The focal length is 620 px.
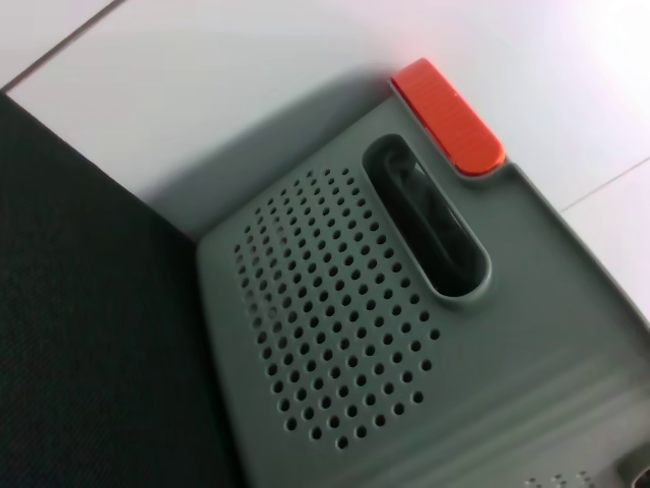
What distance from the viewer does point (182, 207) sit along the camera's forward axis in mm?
413

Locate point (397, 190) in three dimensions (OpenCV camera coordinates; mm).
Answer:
(39, -28, 306)

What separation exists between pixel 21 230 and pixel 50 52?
112 millimetres

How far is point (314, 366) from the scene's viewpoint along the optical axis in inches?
11.96

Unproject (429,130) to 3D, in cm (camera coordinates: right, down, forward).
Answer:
(5.8, -6.1, 32.4)

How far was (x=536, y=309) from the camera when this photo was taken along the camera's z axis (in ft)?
0.854

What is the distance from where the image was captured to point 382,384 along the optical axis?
280mm

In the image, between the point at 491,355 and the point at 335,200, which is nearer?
the point at 491,355

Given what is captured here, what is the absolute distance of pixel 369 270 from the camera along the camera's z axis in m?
0.308

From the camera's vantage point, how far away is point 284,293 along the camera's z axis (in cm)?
33.0

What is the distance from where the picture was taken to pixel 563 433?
0.259 metres

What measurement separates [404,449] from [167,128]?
8.98 inches

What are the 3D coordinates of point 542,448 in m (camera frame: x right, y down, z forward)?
(0.094, 0.085, 0.263)

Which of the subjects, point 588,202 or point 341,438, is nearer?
point 341,438

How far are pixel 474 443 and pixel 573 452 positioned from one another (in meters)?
0.045

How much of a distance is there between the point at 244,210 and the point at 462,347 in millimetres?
177

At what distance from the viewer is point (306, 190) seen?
0.365 m

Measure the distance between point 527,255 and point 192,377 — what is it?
17.3 cm

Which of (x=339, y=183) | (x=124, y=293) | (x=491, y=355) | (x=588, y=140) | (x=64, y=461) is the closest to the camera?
(x=64, y=461)

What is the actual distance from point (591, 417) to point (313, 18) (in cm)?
25.2

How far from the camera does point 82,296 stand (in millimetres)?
273

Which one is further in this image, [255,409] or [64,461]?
[255,409]

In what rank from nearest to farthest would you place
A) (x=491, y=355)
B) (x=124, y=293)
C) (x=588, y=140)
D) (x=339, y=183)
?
(x=491, y=355) < (x=124, y=293) < (x=339, y=183) < (x=588, y=140)
